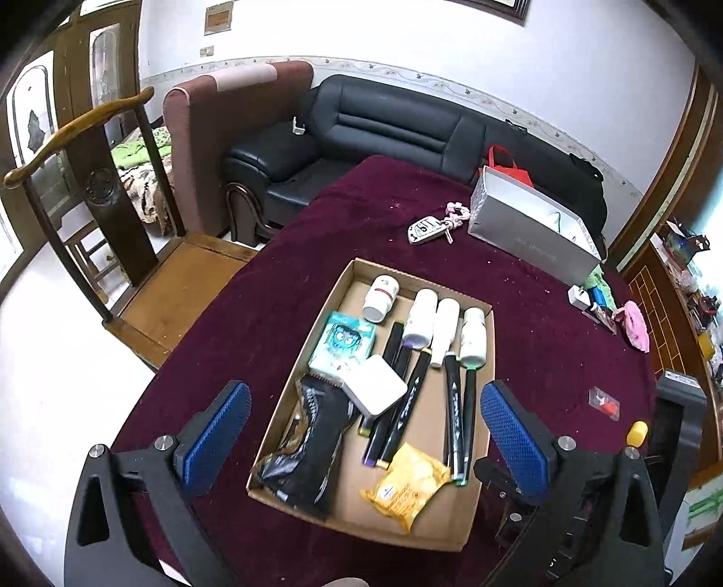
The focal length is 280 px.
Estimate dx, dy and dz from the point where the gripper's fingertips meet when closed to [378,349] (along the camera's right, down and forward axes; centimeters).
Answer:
(1.9, 1.8, 19.3)

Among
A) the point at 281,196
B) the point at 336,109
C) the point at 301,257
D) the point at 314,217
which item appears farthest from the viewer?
the point at 336,109

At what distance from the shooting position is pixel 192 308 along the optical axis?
0.598 m

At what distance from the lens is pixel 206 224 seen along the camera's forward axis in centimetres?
122.1

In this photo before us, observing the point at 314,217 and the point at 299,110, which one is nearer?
the point at 314,217

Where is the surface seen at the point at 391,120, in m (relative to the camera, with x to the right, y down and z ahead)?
(0.149, -0.968, 1.220)

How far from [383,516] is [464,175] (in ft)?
4.686

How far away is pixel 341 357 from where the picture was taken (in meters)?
0.288

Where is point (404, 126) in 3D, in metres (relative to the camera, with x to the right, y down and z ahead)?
(0.219, -0.938, 1.225)

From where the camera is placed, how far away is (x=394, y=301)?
34.6 cm

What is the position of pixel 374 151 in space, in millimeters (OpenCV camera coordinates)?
(63, -806, 1292)

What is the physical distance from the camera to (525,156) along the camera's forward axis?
112.2 cm

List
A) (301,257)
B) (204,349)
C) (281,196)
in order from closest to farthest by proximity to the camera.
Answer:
(204,349), (301,257), (281,196)

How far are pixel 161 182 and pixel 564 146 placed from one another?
193.0cm

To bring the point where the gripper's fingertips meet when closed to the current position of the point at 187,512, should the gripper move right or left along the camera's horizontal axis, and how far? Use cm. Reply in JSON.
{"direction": "left", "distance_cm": 3.9}

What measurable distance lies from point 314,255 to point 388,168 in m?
0.373

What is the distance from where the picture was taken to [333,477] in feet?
0.749

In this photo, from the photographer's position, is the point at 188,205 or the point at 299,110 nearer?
the point at 188,205

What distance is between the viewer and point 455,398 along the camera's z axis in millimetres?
283

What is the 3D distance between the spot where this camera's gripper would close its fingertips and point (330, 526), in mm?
151

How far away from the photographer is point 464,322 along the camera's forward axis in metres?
0.347

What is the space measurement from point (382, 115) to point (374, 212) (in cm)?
111.4

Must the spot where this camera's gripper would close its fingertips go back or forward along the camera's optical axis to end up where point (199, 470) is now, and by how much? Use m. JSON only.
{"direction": "back", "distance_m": 0.069}

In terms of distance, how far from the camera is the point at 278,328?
312 mm

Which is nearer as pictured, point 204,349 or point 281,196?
point 204,349

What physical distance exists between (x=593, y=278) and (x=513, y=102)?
1265mm

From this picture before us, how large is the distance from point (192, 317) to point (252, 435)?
1.546ft
